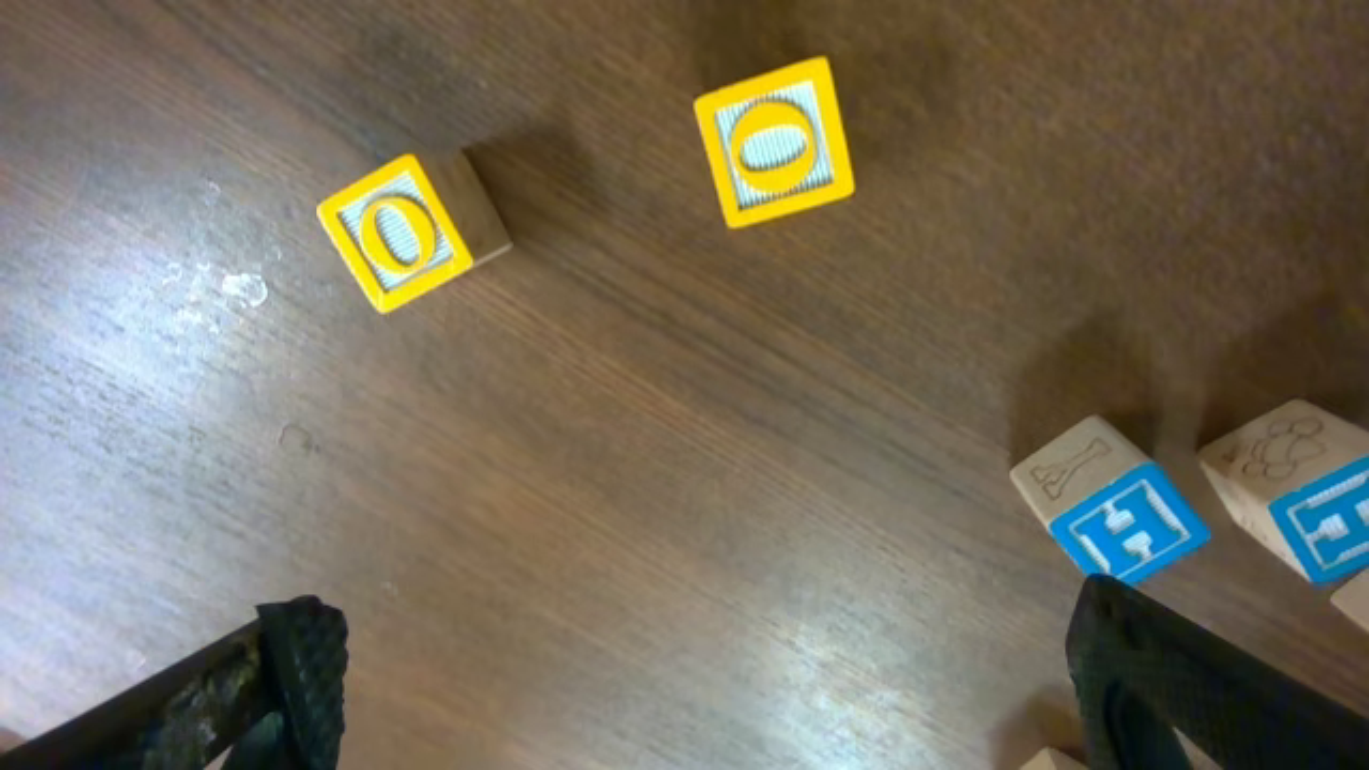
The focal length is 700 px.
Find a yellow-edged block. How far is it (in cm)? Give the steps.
Position in the image: (411, 223)
Endpoints: (344, 261), (482, 187)
Span in the image = sqrt((482 - 344)^2 + (261 - 187)^2) = 157 px
Physical span ≈ 4.1 cm
Distance from the camera = focal length * physical span / span in the image = 700 * 4.1 / 157 = 18.3 cm
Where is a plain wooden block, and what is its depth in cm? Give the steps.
Position in the image: (1295, 445)
Endpoints: (1255, 535), (1318, 409)
Span in the image = sqrt((1318 - 1255)^2 + (535 - 409)^2) = 141 px
Physical span ≈ 3.7 cm
Distance from the camera = focal length * physical span / span in the image = 700 * 3.7 / 141 = 18.4 cm
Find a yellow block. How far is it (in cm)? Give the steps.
Position in the image: (773, 116)
Endpoints: (759, 78), (796, 210)
Span in the image = sqrt((796 - 759)^2 + (210 - 78)^2) = 137 px
Physical span ≈ 2.9 cm
Distance from the camera = focal length * physical span / span in the image = 700 * 2.9 / 137 = 14.8 cm
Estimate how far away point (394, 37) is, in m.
0.183
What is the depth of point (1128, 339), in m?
0.191
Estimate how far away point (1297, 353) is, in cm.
18.8
